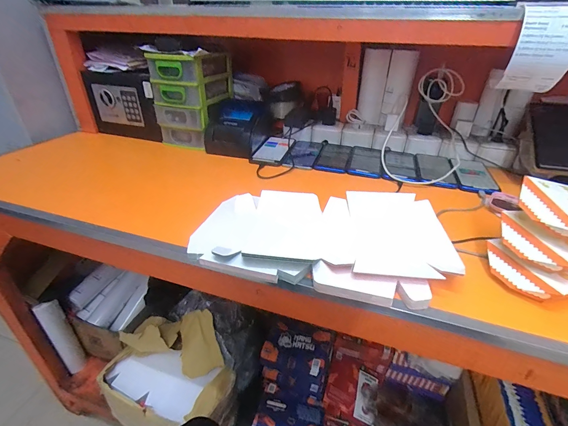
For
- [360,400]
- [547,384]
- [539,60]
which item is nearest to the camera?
[547,384]

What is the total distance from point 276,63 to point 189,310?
80.5cm

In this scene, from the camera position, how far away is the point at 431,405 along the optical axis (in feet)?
3.012

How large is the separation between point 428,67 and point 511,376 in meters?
0.715

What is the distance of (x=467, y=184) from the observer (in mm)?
616

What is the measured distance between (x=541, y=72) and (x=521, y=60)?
1.62 inches

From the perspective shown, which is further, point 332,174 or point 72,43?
point 72,43

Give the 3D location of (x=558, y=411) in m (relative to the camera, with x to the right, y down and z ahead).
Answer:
(0.626, 0.453, 0.680)

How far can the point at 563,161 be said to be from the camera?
66.6 centimetres

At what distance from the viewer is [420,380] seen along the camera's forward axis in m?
0.956

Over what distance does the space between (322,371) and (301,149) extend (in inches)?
23.65

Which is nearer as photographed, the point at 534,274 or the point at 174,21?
the point at 534,274

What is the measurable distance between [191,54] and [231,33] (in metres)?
0.110

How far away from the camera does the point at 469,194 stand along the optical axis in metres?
0.591

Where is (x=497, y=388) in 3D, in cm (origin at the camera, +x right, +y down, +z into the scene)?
(52.7, 43.2, 73.4)

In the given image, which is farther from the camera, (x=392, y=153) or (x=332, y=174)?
(x=392, y=153)

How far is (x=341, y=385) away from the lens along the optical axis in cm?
89.6

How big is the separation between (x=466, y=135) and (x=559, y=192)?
0.411m

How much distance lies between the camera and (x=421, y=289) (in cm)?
35.3

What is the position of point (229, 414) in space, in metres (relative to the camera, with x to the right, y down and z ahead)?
(-0.150, 0.556, 0.821)

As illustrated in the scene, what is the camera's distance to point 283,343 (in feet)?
2.795

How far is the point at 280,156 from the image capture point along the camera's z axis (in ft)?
2.428

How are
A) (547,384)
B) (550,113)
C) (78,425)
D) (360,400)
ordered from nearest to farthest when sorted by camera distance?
(547,384) < (550,113) < (360,400) < (78,425)
